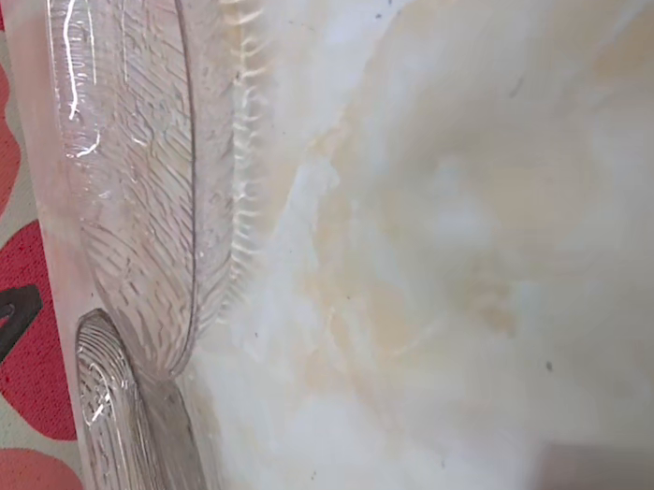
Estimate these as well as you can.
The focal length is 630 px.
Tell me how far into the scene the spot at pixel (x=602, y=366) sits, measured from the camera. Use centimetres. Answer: 8.8 cm
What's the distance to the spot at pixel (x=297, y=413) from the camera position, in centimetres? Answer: 16.7 cm
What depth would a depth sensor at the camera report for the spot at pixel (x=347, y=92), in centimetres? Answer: 12.2 cm
